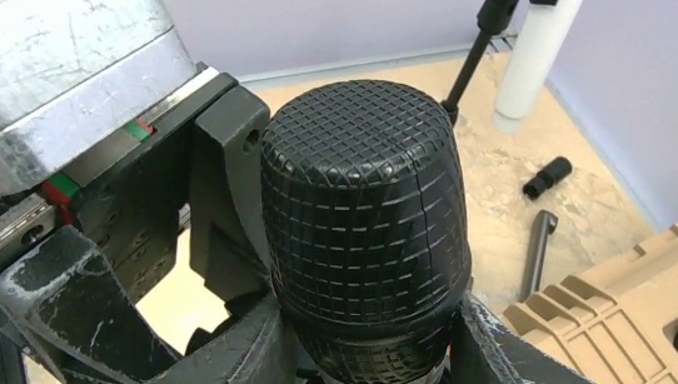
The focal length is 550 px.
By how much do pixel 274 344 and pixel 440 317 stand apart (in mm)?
35

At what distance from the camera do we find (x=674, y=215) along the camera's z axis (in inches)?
26.36

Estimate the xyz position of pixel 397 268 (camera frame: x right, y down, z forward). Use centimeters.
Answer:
(1.1, 1.4, 10.0)

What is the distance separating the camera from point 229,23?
67.4cm

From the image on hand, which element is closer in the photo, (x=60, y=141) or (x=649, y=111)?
(x=60, y=141)

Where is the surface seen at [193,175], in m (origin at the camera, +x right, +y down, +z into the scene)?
(-0.042, -0.004, 0.163)

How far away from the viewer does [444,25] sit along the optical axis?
81.9cm

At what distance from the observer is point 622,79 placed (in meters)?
0.710

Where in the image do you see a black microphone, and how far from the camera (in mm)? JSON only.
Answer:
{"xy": [365, 215], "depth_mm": 95}

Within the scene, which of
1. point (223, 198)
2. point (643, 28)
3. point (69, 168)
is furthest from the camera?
point (643, 28)

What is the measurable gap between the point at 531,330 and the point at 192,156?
0.814 feet

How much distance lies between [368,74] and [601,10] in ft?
1.067

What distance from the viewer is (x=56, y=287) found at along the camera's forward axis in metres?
0.129

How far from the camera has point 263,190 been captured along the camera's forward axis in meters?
0.108

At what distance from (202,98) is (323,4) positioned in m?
0.590

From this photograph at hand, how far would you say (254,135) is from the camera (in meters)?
0.157

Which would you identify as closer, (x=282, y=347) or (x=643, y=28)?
(x=282, y=347)

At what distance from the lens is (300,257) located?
0.104 meters
